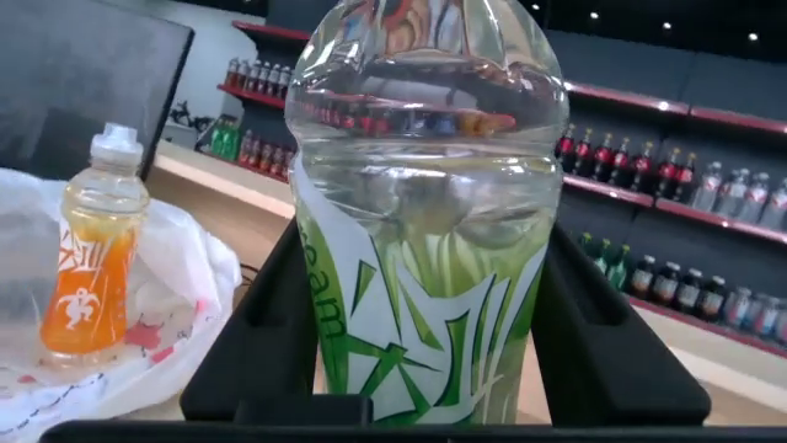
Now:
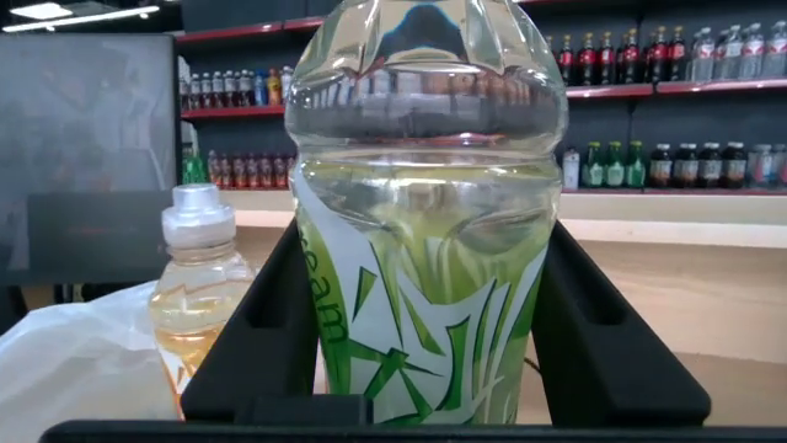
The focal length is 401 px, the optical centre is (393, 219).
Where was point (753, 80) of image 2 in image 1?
[748, 224]
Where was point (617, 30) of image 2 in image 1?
[639, 140]
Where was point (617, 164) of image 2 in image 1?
[601, 260]
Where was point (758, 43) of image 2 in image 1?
[762, 192]
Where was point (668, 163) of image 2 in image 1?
[649, 275]
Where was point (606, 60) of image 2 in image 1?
[618, 163]
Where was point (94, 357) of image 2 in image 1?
[26, 218]
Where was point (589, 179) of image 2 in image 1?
hidden
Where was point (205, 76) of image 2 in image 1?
[266, 65]
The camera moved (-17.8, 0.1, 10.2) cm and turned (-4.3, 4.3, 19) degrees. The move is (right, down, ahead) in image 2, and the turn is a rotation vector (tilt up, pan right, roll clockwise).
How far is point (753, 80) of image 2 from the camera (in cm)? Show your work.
In image 1: (748, 224)
Lens distortion: small
Corrected for the turn = (748, 224) rotated by (4.3, -4.3, -19) degrees = (681, 89)
Shift in x = 681 - 753 = -72 px
Pixels from centre = 681 - 393 = 288 px
Depth = (focal length * move right - pixels from centre * move ahead) / shift = (401 * (-17.8) - 288 * 10.2) / (-72) = (-7137.8 - 2937.6) / (-72) = -10075.4 / (-72) = 139.9 cm
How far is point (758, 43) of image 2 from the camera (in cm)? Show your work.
In image 1: (762, 192)
Lens distortion: small
Corrected for the turn = (762, 192) rotated by (4.3, -4.3, -19) degrees = (685, 55)
Shift in x = 685 - 758 = -73 px
Pixels from centre = 685 - 393 = 292 px
Depth = (focal length * move right - pixels from centre * move ahead) / shift = (401 * (-17.8) - 292 * 10.2) / (-73) = (-7137.8 - 2978.4) / (-73) = -10116.2 / (-73) = 138.6 cm
